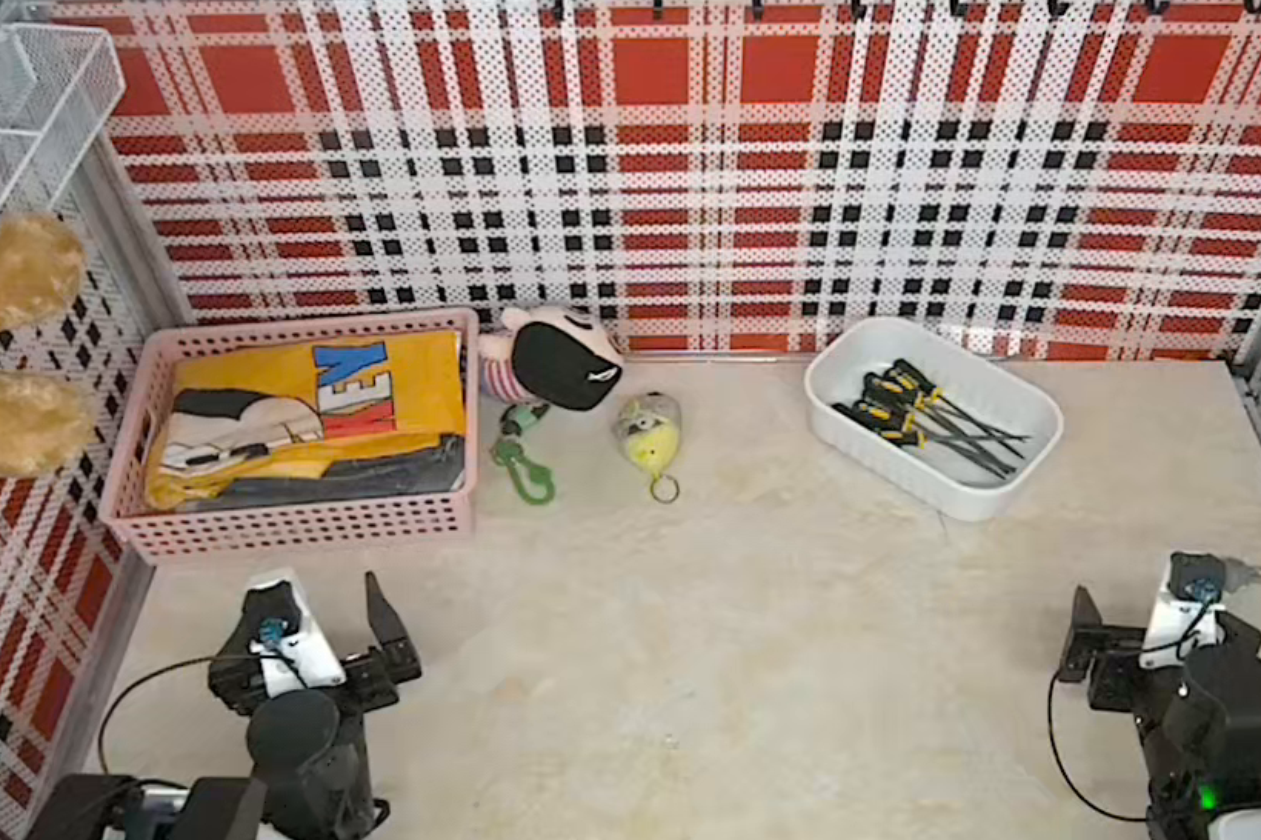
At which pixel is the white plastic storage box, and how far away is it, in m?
(961, 430), 1.179 m
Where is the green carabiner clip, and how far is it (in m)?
(537, 483), 1.136 m
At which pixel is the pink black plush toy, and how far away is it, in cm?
(535, 356), 109.5 cm
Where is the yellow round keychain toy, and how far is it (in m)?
(648, 423), 1.125 m
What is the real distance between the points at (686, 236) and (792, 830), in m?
0.604
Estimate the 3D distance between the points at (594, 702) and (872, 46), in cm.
62.7
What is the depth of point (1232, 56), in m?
1.004
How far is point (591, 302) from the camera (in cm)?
124.8
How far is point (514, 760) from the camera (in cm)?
94.7
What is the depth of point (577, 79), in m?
1.022
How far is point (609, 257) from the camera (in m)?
1.194
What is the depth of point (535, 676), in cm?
100.4
